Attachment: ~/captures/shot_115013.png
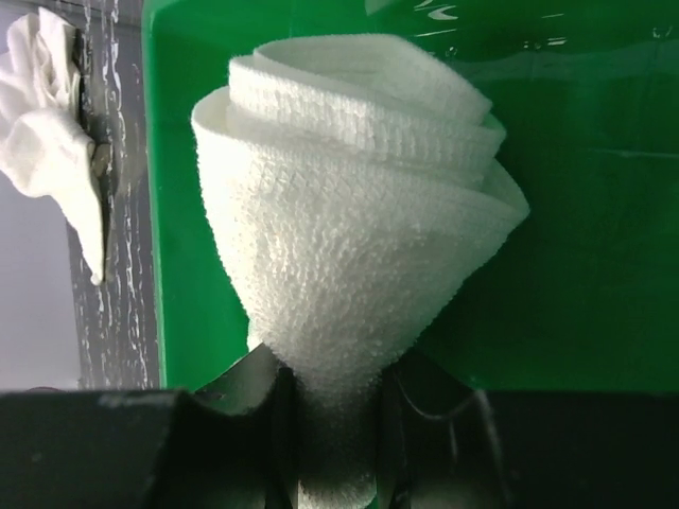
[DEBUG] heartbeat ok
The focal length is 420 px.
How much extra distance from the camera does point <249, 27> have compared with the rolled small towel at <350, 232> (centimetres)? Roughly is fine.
11

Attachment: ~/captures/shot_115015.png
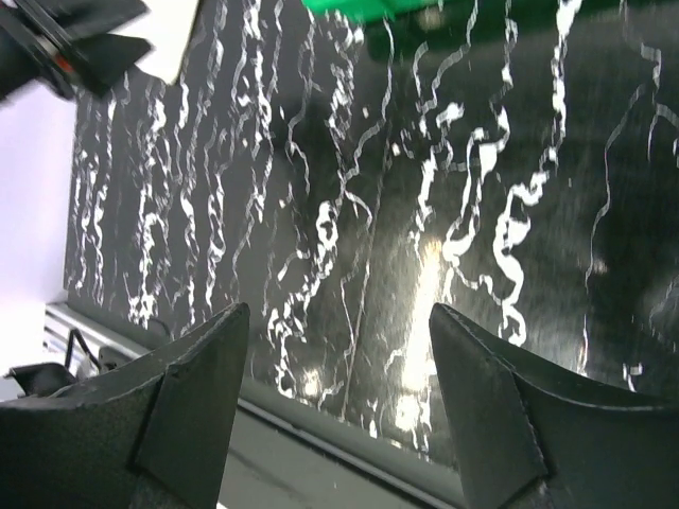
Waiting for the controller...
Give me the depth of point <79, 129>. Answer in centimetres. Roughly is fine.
67

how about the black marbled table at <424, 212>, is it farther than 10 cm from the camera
yep

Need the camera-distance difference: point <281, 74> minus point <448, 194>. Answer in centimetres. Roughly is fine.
10

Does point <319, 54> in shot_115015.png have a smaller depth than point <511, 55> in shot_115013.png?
nope

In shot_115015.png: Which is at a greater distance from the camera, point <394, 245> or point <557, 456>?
point <394, 245>

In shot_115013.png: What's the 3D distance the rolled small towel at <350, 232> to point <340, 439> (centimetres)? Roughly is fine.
5

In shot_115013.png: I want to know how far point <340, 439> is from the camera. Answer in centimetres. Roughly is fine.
10

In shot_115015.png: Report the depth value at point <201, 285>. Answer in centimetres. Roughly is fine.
51

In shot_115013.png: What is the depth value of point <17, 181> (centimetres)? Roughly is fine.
55

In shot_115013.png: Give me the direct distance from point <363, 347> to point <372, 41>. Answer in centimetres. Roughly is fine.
7

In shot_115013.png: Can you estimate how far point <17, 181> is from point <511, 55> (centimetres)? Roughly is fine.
65

